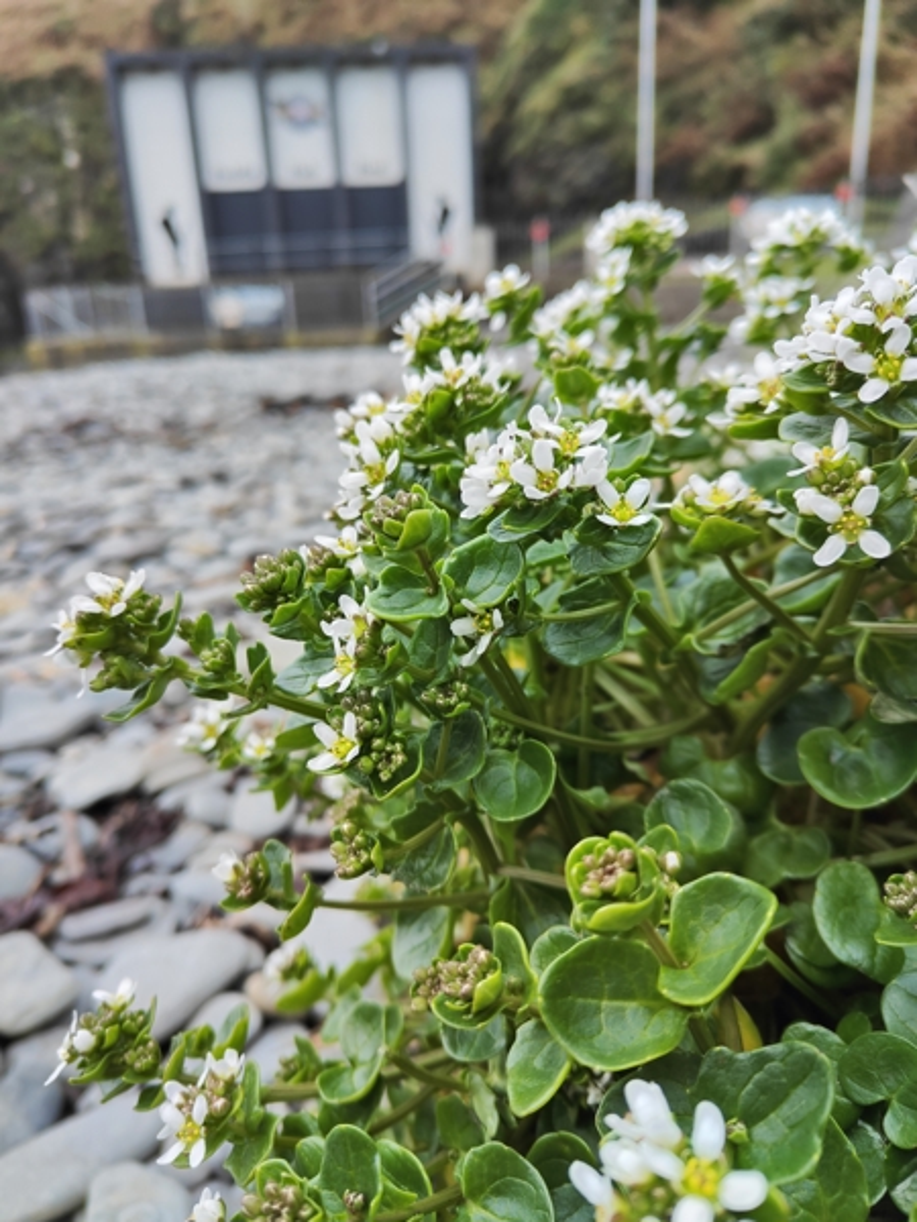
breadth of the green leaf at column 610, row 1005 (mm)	19
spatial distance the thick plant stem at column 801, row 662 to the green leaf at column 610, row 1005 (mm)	74
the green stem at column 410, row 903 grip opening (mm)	2
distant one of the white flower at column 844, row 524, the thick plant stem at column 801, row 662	thick plant stem
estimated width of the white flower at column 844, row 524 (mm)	13
